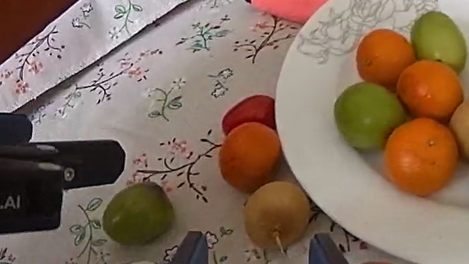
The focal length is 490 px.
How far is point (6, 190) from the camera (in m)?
0.132
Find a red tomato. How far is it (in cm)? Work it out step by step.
Pixel: (251, 110)
Edge pixels: (222, 117), (274, 110)
Span in pixels = sqrt((274 - 222)^2 + (117 - 110)^2) = 52 px
True span: about 2.7 cm
Distance = focal length * true span / span in pixels = 490 * 2.7 / 52 = 25.4 cm
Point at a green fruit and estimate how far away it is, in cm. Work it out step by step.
Pixel: (138, 213)
Edge pixels: (121, 190), (153, 242)
Span in pixels = sqrt((153 - 121)^2 + (242 - 190)^2) = 61 px
True span: about 2.9 cm
Distance = focal length * true span / span in pixels = 490 * 2.9 / 61 = 23.3 cm
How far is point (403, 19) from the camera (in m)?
0.267
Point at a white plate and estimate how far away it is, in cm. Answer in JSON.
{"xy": [371, 206], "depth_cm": 19.6}
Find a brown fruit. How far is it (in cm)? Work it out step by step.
Pixel: (277, 213)
Edge pixels: (247, 233), (306, 197)
Span in pixels = sqrt((306 - 247)^2 + (233 - 197)^2) = 69 px
True span: about 2.9 cm
Distance = focal length * true span / span in pixels = 490 * 2.9 / 69 = 20.6 cm
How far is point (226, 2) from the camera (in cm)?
36.8
